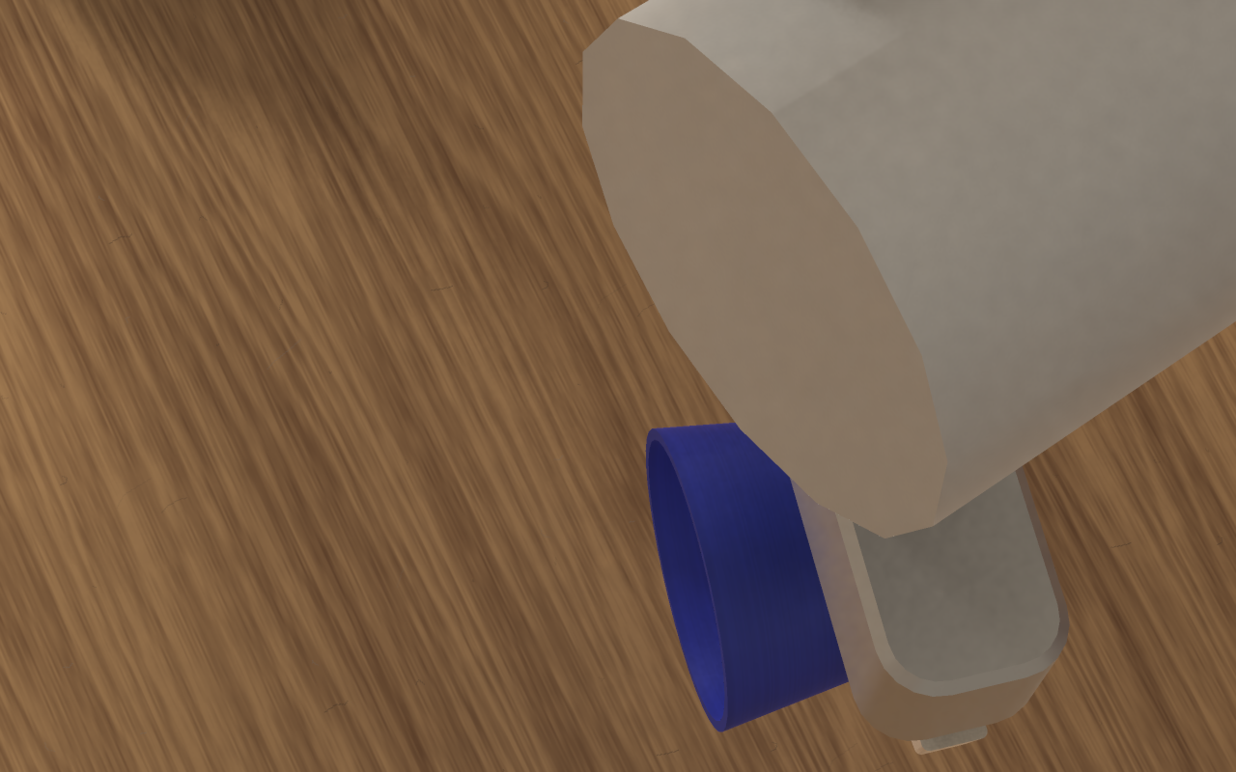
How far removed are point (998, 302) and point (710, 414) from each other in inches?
16.89

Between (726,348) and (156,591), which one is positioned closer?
(726,348)

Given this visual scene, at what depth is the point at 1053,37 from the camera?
512 millimetres

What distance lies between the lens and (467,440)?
3.012ft

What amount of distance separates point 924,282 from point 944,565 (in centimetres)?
18.9

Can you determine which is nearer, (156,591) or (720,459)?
(720,459)

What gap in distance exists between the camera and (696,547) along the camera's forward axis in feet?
2.738

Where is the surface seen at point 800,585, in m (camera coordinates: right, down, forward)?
(0.046, 0.051, 0.763)

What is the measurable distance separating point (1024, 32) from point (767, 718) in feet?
1.396

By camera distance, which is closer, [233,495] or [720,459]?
[720,459]

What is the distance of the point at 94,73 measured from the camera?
938 mm

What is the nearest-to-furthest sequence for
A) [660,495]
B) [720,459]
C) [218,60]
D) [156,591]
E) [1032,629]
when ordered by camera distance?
[1032,629]
[720,459]
[660,495]
[156,591]
[218,60]

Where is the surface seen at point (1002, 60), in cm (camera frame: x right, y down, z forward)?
(6.5, -5.5, 50.9)

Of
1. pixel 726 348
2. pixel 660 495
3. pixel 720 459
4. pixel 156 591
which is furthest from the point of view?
pixel 156 591

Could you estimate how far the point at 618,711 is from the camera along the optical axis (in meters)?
0.898

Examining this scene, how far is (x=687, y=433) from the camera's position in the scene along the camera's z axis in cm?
78.5

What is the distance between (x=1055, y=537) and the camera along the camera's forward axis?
3.074 feet

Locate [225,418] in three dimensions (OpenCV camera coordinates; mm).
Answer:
(-119, 10, 909)

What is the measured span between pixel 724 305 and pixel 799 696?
9.50 inches

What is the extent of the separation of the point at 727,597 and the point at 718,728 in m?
0.053

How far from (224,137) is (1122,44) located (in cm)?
47.4

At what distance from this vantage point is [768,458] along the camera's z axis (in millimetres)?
775

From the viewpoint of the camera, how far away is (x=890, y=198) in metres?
0.498
